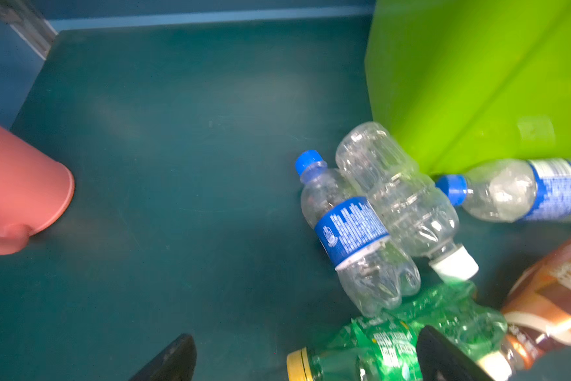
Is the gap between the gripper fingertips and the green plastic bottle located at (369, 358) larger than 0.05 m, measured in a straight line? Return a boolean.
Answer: true
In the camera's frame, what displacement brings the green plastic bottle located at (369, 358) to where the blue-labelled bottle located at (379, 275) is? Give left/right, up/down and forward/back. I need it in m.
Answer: right 0.016 / up 0.044 / forward 0.027
